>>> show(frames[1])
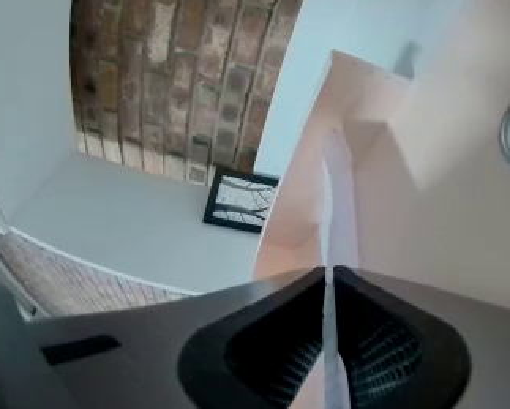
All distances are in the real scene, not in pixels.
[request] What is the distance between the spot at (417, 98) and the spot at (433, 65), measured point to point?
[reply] 2.2 cm
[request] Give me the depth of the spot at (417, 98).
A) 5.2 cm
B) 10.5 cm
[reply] B)
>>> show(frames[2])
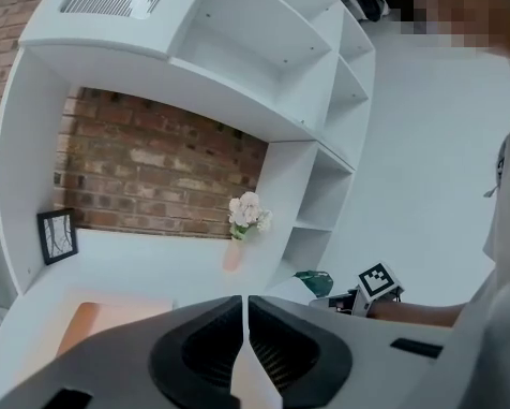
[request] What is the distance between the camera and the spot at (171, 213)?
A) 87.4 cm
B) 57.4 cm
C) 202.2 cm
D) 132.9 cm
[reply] B)
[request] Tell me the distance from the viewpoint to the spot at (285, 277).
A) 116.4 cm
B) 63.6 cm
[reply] B)
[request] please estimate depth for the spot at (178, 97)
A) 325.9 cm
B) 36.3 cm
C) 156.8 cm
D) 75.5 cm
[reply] B)
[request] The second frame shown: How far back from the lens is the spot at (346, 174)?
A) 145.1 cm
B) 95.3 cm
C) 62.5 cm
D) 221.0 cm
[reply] C)
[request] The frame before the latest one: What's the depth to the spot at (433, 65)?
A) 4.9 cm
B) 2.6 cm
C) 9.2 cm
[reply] C)
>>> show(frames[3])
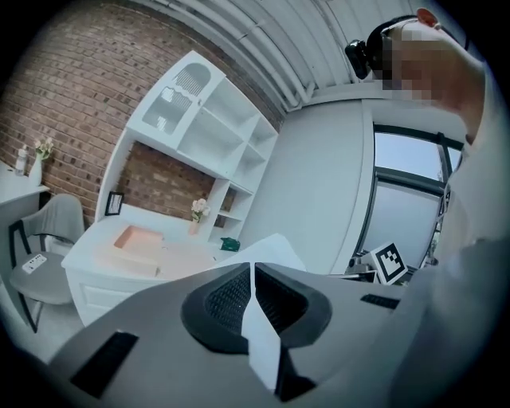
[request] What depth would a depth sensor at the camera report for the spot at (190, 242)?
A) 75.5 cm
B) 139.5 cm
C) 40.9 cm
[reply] A)
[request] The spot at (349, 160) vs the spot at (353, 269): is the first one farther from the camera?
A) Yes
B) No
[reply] A)
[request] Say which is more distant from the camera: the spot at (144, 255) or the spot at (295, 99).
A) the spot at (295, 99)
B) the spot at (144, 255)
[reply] A)
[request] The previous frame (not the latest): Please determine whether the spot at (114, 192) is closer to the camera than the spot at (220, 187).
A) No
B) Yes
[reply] B)
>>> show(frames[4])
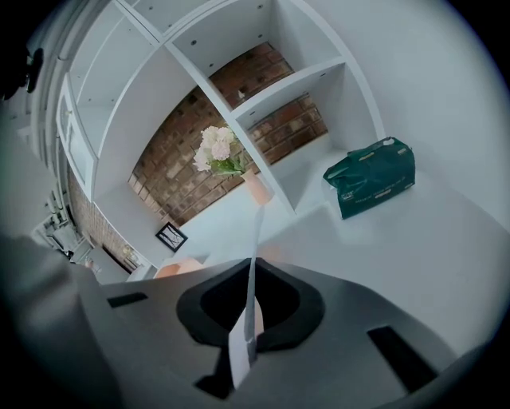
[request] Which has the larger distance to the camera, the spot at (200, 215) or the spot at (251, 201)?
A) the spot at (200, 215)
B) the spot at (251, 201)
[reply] A)
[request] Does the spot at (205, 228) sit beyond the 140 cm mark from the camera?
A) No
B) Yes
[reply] A)
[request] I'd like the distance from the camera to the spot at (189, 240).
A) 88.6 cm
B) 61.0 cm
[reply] B)
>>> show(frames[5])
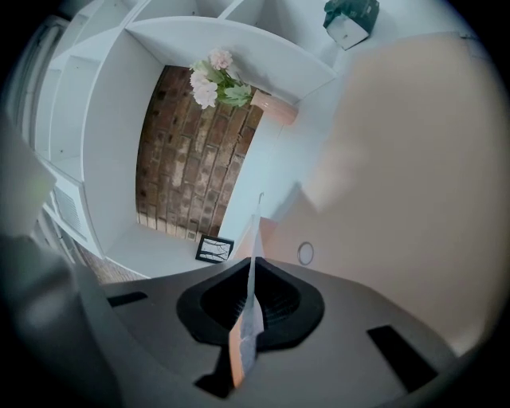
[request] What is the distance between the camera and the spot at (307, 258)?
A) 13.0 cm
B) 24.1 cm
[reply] A)
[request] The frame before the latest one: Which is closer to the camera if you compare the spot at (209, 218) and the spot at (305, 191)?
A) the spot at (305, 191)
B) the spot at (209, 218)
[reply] A)
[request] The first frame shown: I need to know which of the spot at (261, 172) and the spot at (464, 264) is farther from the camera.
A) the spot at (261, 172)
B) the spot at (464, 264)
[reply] A)
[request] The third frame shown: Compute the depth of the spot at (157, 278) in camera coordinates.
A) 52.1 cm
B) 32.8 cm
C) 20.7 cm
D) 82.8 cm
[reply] B)
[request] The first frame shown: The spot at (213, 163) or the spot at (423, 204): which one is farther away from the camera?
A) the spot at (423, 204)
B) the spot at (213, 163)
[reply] B)
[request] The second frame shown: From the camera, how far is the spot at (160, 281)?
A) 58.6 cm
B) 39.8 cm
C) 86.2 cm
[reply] B)
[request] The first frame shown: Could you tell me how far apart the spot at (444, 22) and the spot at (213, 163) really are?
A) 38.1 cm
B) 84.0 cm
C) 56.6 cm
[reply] C)
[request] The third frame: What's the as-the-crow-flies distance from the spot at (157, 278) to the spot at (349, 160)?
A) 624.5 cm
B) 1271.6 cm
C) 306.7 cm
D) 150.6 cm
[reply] D)
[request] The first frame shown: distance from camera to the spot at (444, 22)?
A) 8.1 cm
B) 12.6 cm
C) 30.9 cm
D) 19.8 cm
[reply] A)
